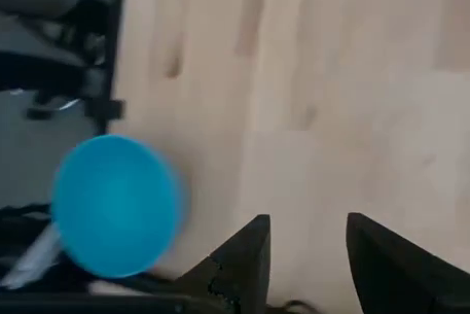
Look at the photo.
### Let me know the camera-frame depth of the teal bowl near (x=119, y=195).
Depth: 39.1 centimeters.

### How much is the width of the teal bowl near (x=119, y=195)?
I'd put it at 14.1 centimeters.

